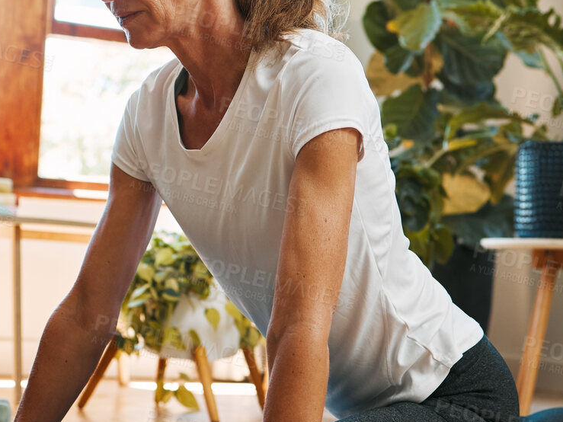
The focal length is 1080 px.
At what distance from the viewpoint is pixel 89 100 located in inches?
165

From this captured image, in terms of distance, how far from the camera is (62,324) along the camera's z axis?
53.9 inches

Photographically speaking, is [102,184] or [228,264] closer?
[228,264]

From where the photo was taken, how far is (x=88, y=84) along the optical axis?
4.19 m

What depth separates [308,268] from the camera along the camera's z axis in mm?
1142

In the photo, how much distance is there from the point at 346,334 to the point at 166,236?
1.47m

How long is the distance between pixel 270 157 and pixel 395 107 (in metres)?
2.04

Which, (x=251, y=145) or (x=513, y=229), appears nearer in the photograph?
(x=251, y=145)

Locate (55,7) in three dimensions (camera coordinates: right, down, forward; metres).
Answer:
(-0.87, -0.78, 4.13)

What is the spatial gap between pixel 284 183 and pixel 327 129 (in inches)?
4.1

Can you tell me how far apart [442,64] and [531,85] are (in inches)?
23.8

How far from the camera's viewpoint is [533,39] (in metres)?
2.92

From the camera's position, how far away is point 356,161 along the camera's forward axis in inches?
46.9

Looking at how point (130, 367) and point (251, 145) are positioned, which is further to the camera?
point (130, 367)

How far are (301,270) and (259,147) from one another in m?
0.18

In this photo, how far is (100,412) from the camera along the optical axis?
9.19 ft

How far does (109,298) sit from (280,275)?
12.7 inches

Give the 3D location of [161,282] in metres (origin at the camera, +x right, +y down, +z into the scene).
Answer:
(-0.28, 0.17, 2.52)

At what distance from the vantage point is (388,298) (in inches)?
52.3

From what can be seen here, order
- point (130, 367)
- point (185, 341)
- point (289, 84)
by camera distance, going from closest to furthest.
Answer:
point (289, 84), point (185, 341), point (130, 367)

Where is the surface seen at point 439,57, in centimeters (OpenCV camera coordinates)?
(48, -47, 335)

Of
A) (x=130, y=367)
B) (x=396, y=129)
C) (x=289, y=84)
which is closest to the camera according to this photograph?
(x=289, y=84)

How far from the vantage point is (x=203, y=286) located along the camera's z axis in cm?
251
